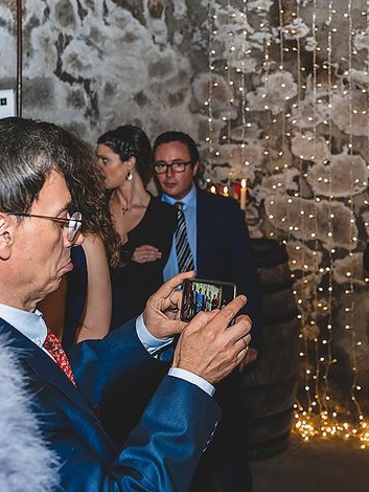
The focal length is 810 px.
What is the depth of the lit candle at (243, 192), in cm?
450.8
